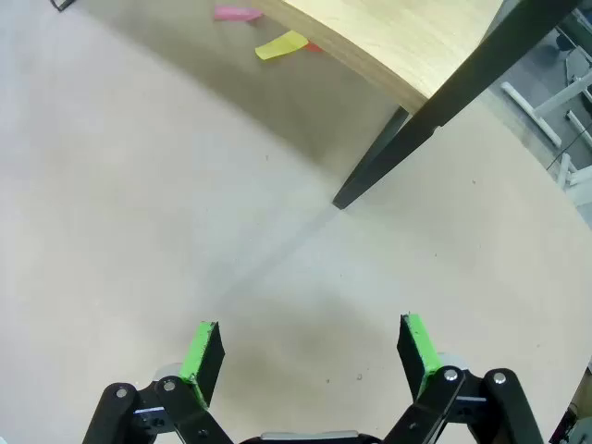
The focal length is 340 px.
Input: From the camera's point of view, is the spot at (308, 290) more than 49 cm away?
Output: no
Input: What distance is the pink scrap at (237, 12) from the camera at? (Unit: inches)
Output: 11.3 in
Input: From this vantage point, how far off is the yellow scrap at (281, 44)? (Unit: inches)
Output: 11.2 in
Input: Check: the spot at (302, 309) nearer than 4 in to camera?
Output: no
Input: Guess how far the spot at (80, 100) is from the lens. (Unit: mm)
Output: 253 mm
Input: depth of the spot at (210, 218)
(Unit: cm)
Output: 25.4 cm
